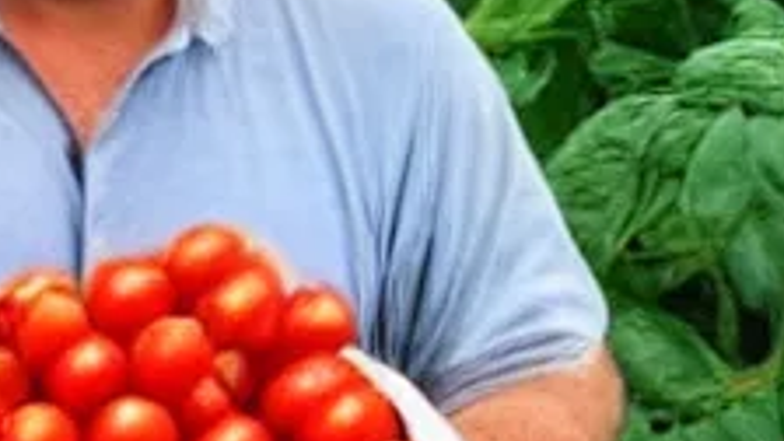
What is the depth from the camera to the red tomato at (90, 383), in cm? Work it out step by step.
Opposite edges: (53, 403), (121, 349)
Physical span parallel to the image plane ≈ 5.6 cm
Span in pixels = √((121 − 53)² + (403 − 349)²) = 87 px
Focal length ≈ 2820 px
Depth = focal length × physical span / span in pixels = 2820 × 5.6 / 87 = 181.5 cm
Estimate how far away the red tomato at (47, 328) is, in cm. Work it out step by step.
Opposite edges: (19, 355), (81, 298)
Physical span parallel to the image plane ≈ 5.5 cm
Span in pixels = √((81 − 19)² + (355 − 298)²) = 84 px
Depth = focal length × physical span / span in pixels = 2820 × 5.5 / 84 = 184.6 cm
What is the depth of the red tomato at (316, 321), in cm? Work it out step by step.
Opposite edges: (279, 324), (355, 324)
Physical span parallel to the image plane ≈ 5.1 cm
Span in pixels = 355 − 279 = 76 px
Depth = focal length × physical span / span in pixels = 2820 × 5.1 / 76 = 189.2 cm
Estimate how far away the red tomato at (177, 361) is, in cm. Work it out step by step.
Opposite edges: (171, 316), (171, 406)
Physical span parallel to the image plane ≈ 5.8 cm
Span in pixels = 406 − 316 = 90 px
Depth = focal length × physical span / span in pixels = 2820 × 5.8 / 90 = 181.7 cm
